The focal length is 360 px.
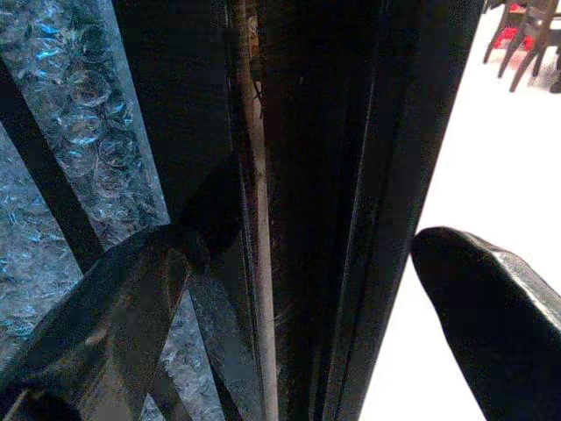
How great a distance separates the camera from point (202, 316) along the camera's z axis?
0.139 m

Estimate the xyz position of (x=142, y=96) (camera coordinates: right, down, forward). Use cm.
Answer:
(-3.3, -2.6, 8.3)

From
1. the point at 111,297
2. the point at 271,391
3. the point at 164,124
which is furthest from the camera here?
the point at 271,391

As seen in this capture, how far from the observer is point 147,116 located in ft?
0.284

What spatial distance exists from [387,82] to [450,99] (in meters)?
0.014

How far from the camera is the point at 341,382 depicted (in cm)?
16.5

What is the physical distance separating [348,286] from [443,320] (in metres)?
0.038

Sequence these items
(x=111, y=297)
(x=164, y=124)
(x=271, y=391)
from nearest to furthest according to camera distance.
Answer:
(x=111, y=297)
(x=164, y=124)
(x=271, y=391)

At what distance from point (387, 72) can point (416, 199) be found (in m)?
0.033

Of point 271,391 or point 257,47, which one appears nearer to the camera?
point 257,47

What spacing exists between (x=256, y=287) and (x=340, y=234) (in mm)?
31

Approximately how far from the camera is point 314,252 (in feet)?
0.387

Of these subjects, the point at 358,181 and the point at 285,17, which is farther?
the point at 358,181

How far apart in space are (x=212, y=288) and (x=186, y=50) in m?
0.078

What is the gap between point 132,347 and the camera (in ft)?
0.212

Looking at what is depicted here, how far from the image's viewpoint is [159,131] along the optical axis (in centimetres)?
8.7

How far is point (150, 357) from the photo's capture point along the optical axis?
71 mm

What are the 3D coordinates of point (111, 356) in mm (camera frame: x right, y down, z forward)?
(-28, 25, 59)

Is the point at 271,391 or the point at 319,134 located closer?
the point at 319,134

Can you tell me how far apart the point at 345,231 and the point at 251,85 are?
0.178 feet

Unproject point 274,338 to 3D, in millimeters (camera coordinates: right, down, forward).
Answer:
(-2, 50, 136)

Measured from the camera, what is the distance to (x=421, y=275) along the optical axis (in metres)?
0.100

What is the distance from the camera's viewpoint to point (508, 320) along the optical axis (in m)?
0.068
